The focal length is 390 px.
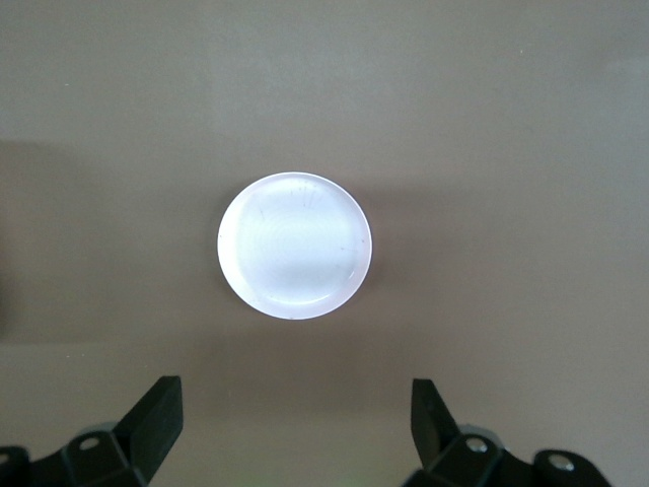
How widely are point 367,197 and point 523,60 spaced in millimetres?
233

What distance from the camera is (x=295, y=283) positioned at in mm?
501

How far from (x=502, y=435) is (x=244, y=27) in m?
0.650

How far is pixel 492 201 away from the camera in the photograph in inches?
19.05

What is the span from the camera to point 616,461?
1.979 ft

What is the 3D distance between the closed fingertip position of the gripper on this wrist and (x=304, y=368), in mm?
393

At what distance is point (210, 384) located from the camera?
543mm

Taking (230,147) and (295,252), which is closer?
(230,147)

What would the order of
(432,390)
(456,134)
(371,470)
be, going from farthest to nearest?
1. (371,470)
2. (456,134)
3. (432,390)

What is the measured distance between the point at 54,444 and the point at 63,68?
51.3cm

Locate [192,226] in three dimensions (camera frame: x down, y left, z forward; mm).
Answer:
(-23, 166, 481)

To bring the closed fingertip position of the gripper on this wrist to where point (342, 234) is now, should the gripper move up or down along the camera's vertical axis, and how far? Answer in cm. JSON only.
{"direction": "up", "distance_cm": 7.3}

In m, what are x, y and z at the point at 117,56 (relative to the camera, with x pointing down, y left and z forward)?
(-0.207, 0.230, 0.425)

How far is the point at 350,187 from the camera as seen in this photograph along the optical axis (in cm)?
47.3

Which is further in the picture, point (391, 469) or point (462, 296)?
point (391, 469)

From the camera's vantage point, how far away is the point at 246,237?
0.483 m

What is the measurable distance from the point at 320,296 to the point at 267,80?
0.873 feet

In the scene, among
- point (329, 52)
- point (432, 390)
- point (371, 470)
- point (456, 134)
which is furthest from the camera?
point (371, 470)

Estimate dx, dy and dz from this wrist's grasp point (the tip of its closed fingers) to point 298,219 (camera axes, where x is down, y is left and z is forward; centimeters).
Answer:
(-9.1, 2.4, 31.6)

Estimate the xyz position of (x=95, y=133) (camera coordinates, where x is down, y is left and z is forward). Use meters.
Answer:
(-0.129, 0.266, 0.447)

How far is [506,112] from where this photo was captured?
45.5 centimetres

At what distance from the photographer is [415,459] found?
0.588 metres

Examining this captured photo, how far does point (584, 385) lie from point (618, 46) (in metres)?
0.447

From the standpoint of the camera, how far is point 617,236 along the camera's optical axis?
19.75 inches

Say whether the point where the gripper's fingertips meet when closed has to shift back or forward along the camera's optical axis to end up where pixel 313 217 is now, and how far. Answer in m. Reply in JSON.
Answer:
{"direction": "forward", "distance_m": 0.316}

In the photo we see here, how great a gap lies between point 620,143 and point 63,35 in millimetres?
647

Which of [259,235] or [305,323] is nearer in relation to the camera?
[259,235]
